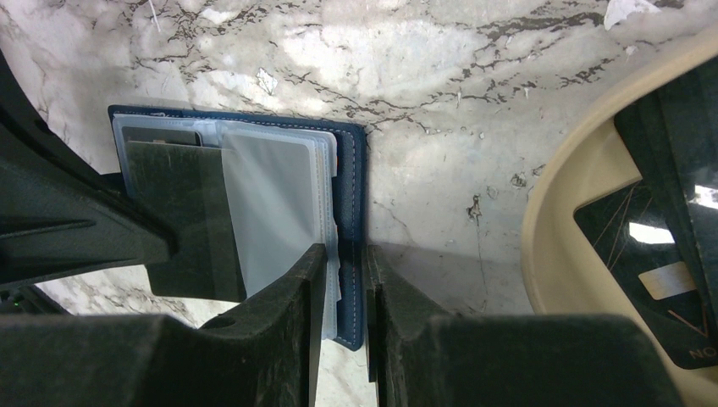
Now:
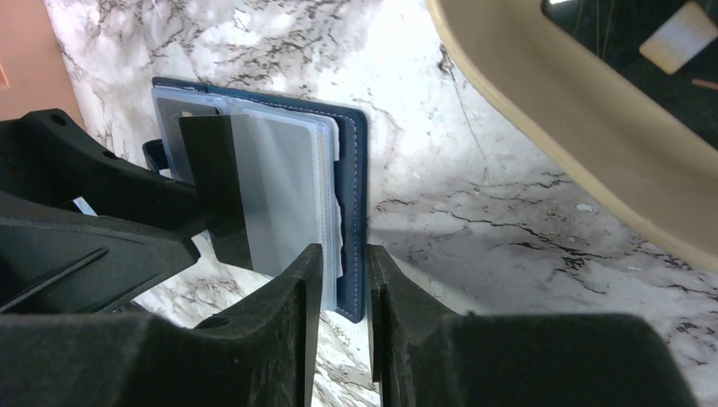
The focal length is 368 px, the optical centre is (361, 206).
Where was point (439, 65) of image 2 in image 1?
[467, 209]
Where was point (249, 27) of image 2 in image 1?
[273, 92]
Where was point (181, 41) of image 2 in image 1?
[181, 67]
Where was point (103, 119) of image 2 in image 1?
[40, 93]
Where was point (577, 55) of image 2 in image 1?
[590, 259]
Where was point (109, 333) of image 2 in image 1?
on the gripper
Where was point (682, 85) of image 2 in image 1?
[658, 308]
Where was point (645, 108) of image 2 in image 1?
[628, 313]
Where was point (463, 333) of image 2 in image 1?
on the gripper
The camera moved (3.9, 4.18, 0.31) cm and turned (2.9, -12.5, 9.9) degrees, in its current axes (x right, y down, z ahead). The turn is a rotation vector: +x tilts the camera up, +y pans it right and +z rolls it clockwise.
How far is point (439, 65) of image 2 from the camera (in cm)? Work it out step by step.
Same point in image 1: (467, 209)
Lens distortion: small
With the camera's turn undone = (467, 209) rotated by (-2.9, 12.5, -9.9) degrees = (562, 201)
Shift in y = 201 - 65 = 136 px
Pixels from centre = 201 - 206 = -5 px
Depth = (focal length × move down - pixels from centre × move ahead) / shift = (368 × 4.18 - (-5) × 0.31) / 136 = (1538.24 - (-1.55)) / 136 = 1539.79 / 136 = 11.3 cm
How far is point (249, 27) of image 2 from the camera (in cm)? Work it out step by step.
Same point in image 1: (273, 92)
Lens distortion: small
With the camera's turn undone = (273, 92) rotated by (-2.9, 12.5, -9.9) degrees = (339, 125)
Shift in y = 125 - 27 = 98 px
Pixels from centre = 125 - 206 = -81 px
Depth = (focal length × move down - pixels from centre × move ahead) / shift = (368 × 4.18 - (-81) × 0.31) / 98 = (1538.24 - (-25.11)) / 98 = 1563.35 / 98 = 16.0 cm
